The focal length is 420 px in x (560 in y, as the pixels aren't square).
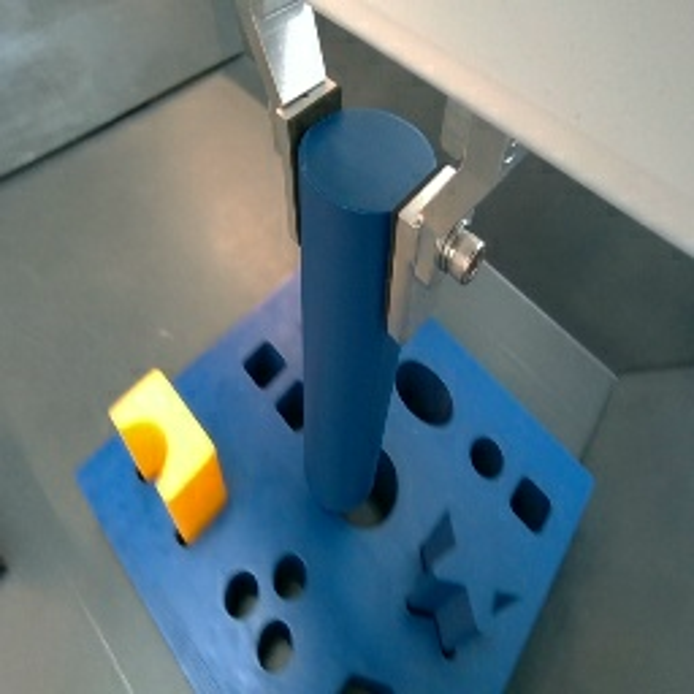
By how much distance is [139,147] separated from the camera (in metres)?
0.446

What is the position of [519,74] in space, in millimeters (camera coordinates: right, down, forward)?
(30, -34, 70)

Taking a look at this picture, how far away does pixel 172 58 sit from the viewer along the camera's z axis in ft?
1.602

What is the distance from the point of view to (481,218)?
1.352 ft

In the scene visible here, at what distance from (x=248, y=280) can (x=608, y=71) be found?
13.52 inches

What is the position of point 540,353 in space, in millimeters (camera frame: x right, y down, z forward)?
(181, 5, 377)

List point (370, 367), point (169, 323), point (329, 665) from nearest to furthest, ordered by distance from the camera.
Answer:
1. point (370, 367)
2. point (329, 665)
3. point (169, 323)

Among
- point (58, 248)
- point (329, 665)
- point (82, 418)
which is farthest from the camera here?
point (58, 248)

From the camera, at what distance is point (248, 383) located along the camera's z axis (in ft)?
0.914

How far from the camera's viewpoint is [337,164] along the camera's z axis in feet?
0.405

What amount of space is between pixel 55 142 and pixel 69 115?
2.6 cm

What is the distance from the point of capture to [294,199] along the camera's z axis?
0.142 m

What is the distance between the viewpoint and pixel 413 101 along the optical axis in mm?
418

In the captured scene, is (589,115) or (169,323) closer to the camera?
(589,115)

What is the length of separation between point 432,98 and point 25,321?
38.8cm

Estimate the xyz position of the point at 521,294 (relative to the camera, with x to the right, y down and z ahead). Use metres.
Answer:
(0.176, -0.038, 0.407)

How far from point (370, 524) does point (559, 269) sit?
0.245 m

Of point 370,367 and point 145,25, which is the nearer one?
point 370,367

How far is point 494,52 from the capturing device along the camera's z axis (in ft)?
0.234

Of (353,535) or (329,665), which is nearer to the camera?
(329,665)

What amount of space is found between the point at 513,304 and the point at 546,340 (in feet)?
0.124

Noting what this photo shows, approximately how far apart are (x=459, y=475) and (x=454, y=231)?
180 millimetres

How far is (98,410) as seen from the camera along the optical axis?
0.314 m
